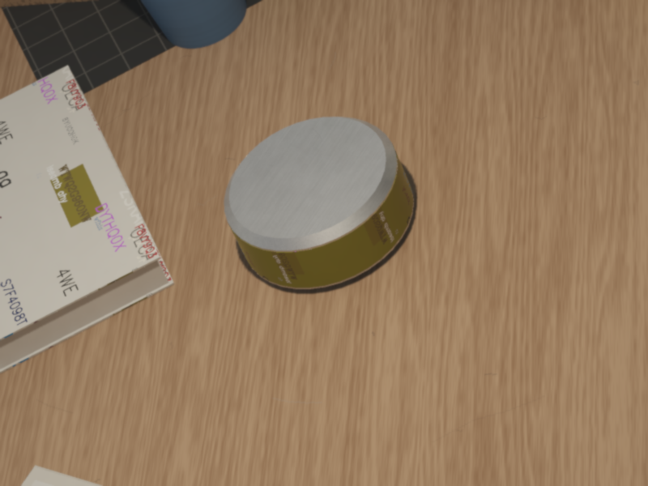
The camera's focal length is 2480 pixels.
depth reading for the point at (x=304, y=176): 115.1 cm
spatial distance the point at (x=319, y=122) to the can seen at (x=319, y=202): 5.4 cm
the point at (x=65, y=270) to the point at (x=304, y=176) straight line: 12.7 cm
